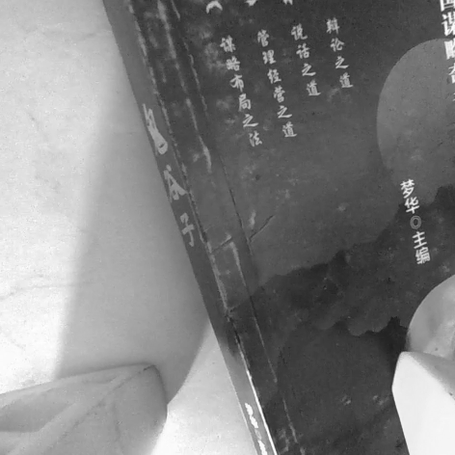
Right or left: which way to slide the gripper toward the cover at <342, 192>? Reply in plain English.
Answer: Right, no doubt.
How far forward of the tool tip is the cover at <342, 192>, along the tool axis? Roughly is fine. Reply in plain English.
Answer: Around 1 cm to go.
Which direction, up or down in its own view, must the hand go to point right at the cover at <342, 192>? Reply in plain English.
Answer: Camera frame says up.
